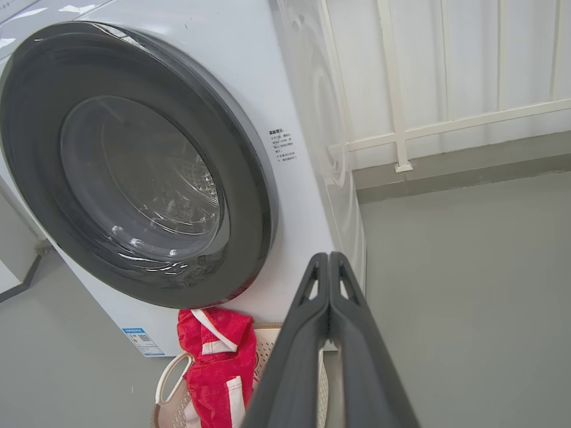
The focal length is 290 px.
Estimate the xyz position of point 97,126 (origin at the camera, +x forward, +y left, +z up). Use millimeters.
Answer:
(554, 328, 151)

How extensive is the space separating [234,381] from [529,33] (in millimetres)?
1630

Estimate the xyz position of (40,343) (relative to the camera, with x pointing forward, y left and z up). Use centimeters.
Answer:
(112.7, 91.9, -48.9)

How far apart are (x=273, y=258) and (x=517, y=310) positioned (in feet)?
1.895

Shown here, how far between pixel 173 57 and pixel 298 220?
0.922 ft

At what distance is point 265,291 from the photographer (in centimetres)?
59.5

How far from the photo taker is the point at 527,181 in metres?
1.075

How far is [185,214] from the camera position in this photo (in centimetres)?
60.4

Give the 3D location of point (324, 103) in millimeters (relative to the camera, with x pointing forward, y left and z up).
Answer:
(644, -84, 237)

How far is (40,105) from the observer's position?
49.9cm

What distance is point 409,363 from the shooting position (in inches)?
22.63

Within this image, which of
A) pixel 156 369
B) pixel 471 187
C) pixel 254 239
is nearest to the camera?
pixel 254 239

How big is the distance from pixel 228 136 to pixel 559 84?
1.546 meters

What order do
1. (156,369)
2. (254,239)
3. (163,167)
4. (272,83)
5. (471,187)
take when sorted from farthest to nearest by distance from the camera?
(471,187)
(156,369)
(163,167)
(254,239)
(272,83)

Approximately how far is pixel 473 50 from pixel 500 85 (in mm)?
196

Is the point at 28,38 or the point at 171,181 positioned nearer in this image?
the point at 28,38

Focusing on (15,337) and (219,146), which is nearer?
(219,146)

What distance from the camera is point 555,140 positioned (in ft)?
3.791

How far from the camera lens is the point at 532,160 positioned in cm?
106.6

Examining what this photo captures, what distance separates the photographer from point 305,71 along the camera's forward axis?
493 millimetres

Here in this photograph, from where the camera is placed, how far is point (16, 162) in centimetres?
55.7

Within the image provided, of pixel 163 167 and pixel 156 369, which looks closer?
pixel 163 167

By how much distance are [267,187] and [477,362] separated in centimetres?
54.1
